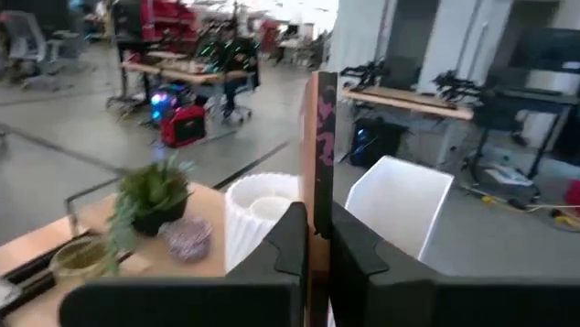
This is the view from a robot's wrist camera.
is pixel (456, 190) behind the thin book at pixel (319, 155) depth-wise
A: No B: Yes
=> B
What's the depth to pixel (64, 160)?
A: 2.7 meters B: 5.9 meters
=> A
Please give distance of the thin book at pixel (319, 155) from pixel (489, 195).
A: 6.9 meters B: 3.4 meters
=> B
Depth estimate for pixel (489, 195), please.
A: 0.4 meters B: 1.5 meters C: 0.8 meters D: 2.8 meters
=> D
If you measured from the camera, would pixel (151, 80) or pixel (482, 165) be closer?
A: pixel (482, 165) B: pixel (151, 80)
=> A
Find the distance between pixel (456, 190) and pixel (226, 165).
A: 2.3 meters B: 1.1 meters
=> A
